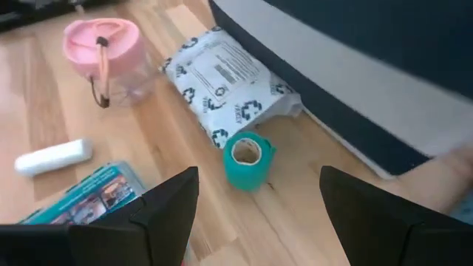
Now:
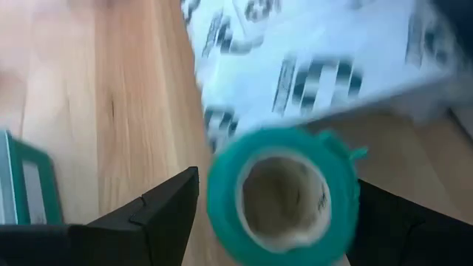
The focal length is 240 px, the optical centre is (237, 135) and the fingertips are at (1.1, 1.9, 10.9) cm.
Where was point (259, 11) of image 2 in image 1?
[220, 92]
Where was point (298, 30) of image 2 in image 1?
[236, 95]
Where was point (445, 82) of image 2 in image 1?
[285, 98]
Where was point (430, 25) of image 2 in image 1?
[276, 82]
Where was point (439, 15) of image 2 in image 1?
[279, 78]
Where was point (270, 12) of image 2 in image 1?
[225, 91]
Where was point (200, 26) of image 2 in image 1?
[198, 102]
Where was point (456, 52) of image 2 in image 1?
[287, 89]
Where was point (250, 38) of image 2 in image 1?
[221, 102]
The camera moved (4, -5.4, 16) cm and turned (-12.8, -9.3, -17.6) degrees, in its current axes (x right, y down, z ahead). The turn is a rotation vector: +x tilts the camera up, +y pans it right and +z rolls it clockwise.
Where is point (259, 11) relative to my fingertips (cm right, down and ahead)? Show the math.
Match in image 1: (220, 92)
Lens distortion: small
Without the rotation = (220, 92) rotated by (12.8, 9.3, 17.6) degrees = (282, 36)
Parallax in y = 36 − 11 = 25 px
Pixels from centre = 36 − 135 = -99 px
Depth = (focal length × move down − pixels from centre × move ahead) / parallax = (240 × (-5.4) − (-99) × 16) / 25 = (-1296 − (-1584)) / 25 = 288 / 25 = 11.5 cm
Right of the camera = (x − centre x) × depth / focal length = (259 − 237) × 11.5 / 240 = 1.1 cm
Down from the camera = (y − centre y) × depth / focal length = (11 − 135) × 11.5 / 240 = -5.9 cm
Offset = (right, down, depth) − fingertips = (1.1, -5.9, 11.5) − (1.1, 1.9, 10.9) = (0.0, -7.8, 0.6) cm
Between the fingers? no
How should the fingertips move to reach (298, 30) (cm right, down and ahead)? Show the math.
Match in image 1: (236, 95)
Lens distortion: small, but the shift is too small to rely on once the turn is undone
Depth by eye ≈ 9.9 cm
Right of the camera = (x − centre x) × depth / focal length = (298 − 237) × 9.9 / 240 = 2.5 cm
Down from the camera = (y − centre y) × depth / focal length = (30 − 135) × 9.9 / 240 = -4.3 cm
Offset = (right, down, depth) − fingertips = (2.5, -4.3, 9.9) − (1.1, 1.9, 10.9) = (1.4, -6.2, -1.0) cm
Between the fingers? no
